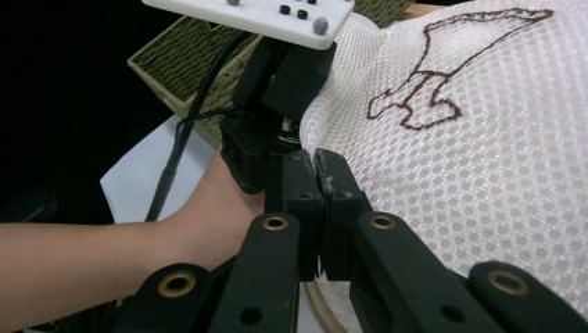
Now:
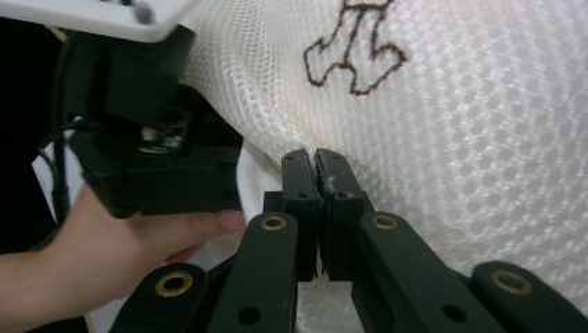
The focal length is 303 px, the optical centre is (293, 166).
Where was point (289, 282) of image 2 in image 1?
on the gripper
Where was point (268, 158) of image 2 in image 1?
hidden
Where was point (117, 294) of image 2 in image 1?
hidden
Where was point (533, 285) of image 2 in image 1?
on the gripper
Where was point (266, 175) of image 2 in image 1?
hidden
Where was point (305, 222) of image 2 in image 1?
on the gripper
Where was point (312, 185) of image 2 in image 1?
on the gripper
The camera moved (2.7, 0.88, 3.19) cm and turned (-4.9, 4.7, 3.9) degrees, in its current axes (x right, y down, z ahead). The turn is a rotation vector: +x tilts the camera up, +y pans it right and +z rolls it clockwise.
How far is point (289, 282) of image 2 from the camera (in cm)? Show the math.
Same point in image 1: it moves with the camera, so can't triangulate
Estimated depth ≈ 5.4 cm
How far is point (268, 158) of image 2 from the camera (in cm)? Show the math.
Same point in image 1: hidden, so can't triangulate
Estimated depth ≈ 13.6 cm
